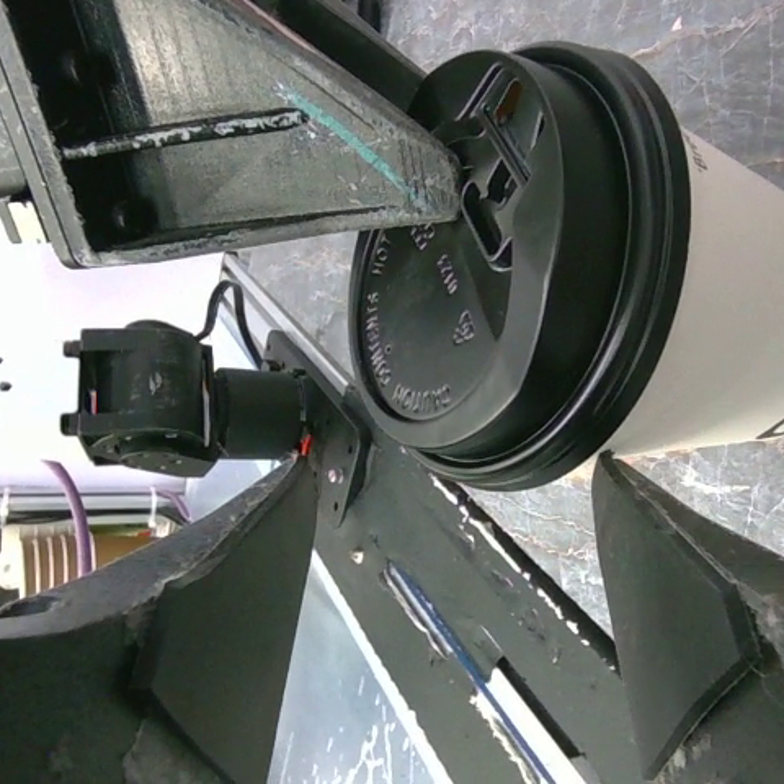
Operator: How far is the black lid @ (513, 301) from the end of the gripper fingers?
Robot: Approximately 46 millimetres.
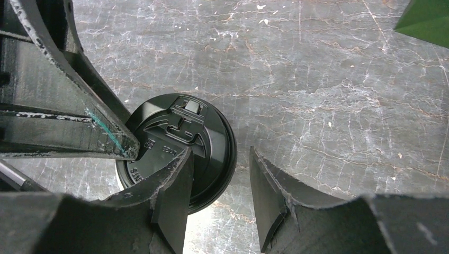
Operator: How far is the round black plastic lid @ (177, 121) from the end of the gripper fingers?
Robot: Approximately 41 millimetres.
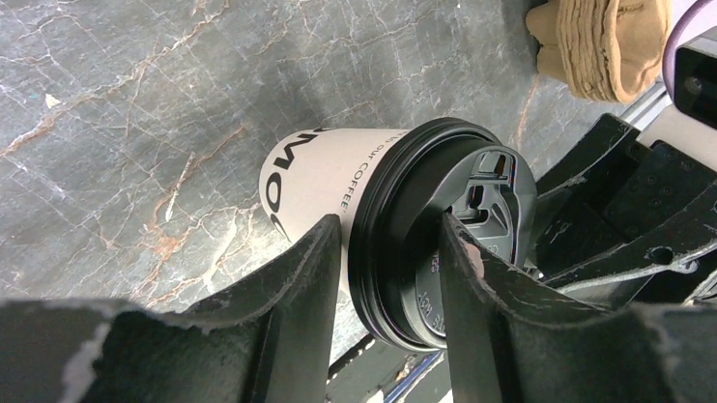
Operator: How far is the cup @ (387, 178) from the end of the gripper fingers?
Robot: Approximately 18 millimetres.
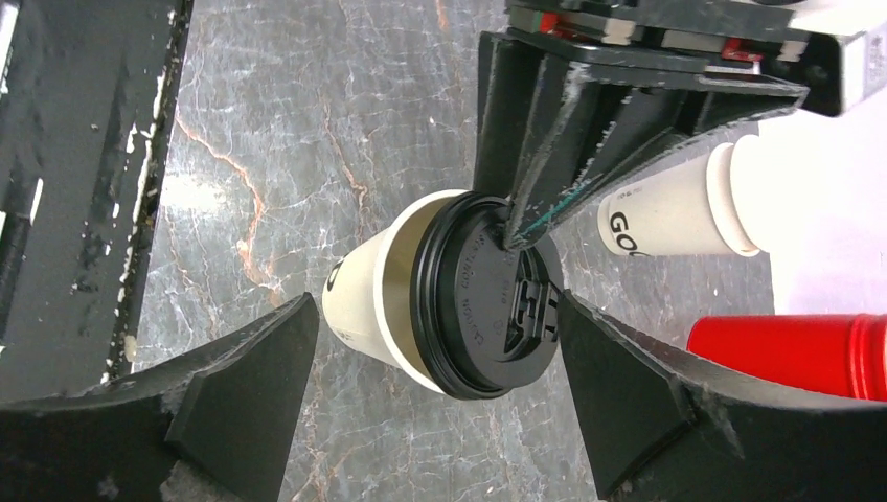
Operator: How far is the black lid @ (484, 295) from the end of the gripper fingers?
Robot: Approximately 44 millimetres.
